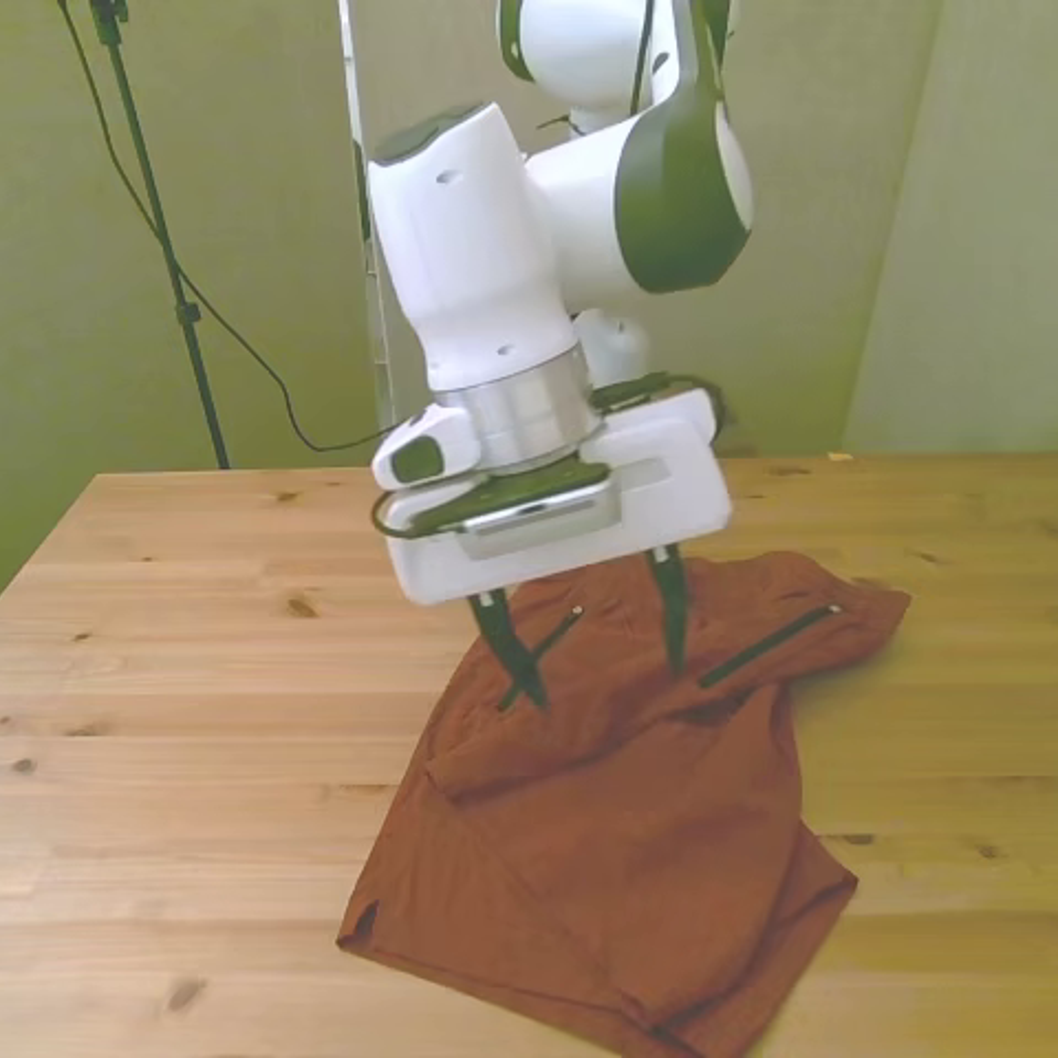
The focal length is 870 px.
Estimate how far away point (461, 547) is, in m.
0.513
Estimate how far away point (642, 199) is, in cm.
45.0
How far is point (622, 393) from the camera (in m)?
0.477
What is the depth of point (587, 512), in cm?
49.4
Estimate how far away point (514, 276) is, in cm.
43.1
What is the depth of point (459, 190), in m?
0.414
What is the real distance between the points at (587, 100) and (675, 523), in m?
0.347
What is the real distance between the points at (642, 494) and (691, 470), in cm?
2.9
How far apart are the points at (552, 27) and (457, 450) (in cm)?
33.4
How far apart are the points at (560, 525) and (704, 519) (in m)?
0.080
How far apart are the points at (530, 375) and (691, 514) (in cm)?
12.3
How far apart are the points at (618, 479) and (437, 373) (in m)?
0.116
